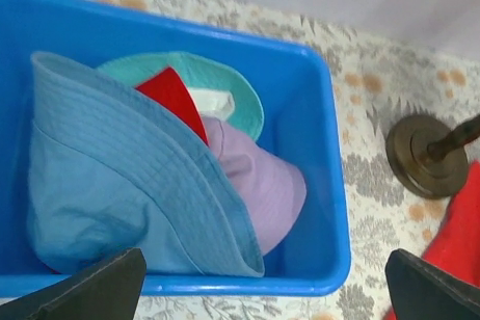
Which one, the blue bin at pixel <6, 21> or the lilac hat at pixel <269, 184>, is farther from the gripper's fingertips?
the blue bin
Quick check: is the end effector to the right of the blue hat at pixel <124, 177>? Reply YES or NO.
YES
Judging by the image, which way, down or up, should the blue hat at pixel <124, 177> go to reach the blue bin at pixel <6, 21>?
up
